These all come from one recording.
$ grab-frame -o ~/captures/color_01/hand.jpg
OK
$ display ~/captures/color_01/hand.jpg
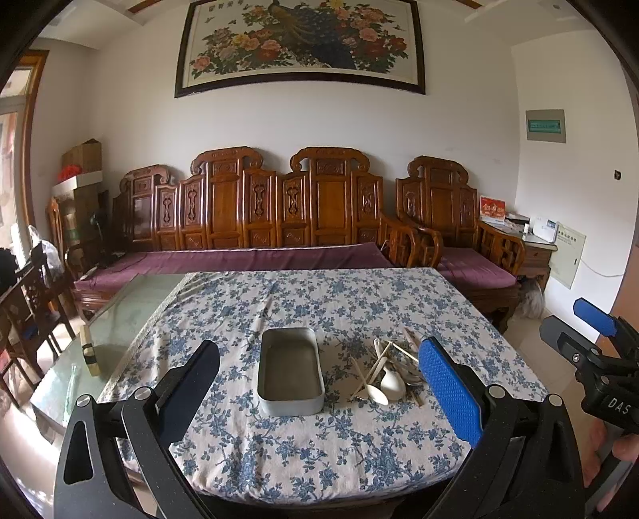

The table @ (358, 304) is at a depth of 0.76 meters.
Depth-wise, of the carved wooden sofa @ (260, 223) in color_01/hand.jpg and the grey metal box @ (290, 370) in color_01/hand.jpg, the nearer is the grey metal box.
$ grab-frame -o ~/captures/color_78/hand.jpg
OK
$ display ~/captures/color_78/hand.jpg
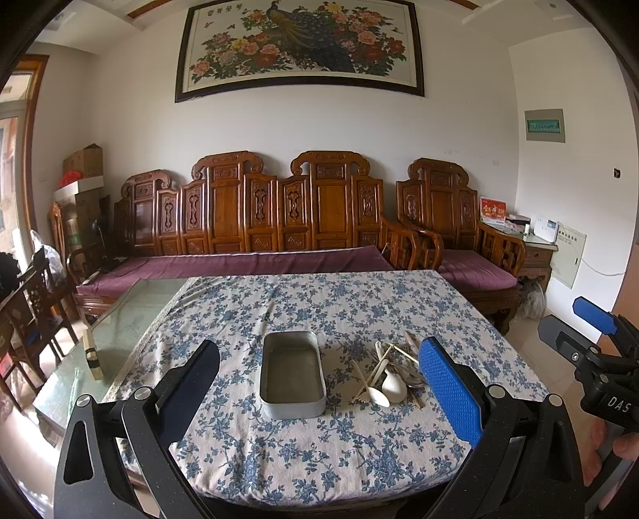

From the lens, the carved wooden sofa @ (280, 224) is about 1.56 meters away.
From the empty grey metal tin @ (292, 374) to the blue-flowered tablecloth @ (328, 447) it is 0.19 meters.
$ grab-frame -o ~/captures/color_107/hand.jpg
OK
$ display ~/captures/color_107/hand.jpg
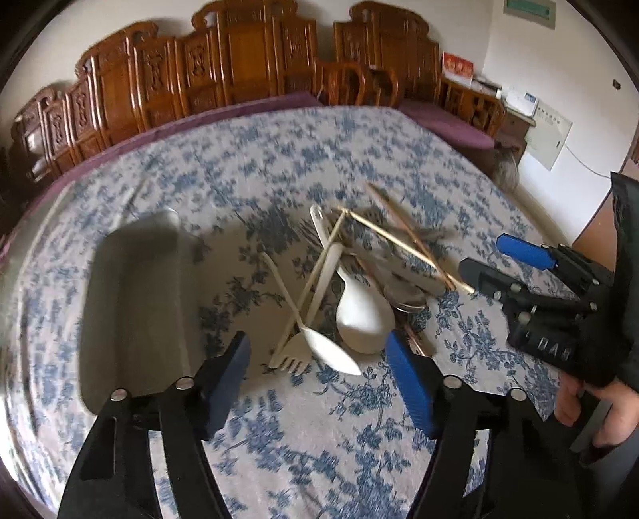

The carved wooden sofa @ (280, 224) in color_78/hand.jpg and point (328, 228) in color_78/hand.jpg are 0.32 meters apart.
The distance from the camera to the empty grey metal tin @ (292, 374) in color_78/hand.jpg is 0.50 meters.
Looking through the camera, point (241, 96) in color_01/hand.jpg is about 1.29 meters away.
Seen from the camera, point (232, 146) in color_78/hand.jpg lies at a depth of 1.45 meters.
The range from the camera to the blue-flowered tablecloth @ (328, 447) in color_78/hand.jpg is 0.34 meters.
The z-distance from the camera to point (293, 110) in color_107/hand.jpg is 0.56 meters.
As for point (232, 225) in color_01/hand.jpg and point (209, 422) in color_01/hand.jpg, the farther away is point (232, 225) in color_01/hand.jpg.
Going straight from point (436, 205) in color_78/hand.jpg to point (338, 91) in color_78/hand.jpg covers 1.06 meters.
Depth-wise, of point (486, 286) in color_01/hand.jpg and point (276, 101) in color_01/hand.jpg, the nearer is point (486, 286) in color_01/hand.jpg.
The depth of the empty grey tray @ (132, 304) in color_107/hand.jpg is 0.22 meters.
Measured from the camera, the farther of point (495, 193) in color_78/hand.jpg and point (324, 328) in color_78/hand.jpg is point (495, 193) in color_78/hand.jpg.
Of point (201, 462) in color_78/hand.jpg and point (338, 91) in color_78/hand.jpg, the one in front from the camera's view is point (201, 462) in color_78/hand.jpg.
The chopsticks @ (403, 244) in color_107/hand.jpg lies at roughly 0.27 meters from the camera.
